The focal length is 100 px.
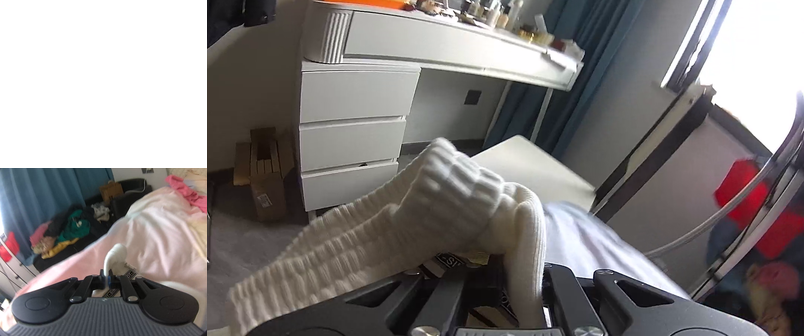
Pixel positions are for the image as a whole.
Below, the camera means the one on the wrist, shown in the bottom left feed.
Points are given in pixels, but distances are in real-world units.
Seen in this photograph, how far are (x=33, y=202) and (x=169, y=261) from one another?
53.48 inches

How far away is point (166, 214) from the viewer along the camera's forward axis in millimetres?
282

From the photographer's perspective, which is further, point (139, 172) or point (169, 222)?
point (139, 172)

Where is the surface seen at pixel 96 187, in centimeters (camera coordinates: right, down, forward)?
(-14.8, -93.3, 123.1)

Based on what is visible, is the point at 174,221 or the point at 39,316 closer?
the point at 39,316

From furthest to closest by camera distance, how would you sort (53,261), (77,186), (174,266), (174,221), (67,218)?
(77,186), (67,218), (53,261), (174,221), (174,266)

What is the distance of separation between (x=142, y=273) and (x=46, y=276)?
9.49 inches

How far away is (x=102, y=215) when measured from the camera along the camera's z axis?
0.901 metres

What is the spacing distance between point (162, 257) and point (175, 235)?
0.298 ft

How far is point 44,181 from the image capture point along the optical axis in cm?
78.9

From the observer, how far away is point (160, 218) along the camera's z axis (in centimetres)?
27.9

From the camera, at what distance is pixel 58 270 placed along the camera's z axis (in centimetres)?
21.5

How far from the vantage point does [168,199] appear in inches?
12.57

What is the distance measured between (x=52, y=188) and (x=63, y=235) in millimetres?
723

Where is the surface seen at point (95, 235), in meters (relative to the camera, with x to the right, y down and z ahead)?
(-0.084, -0.119, 0.778)

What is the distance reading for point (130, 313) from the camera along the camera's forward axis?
4.5cm

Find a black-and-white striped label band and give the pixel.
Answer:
(112, 290)

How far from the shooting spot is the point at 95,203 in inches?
50.78
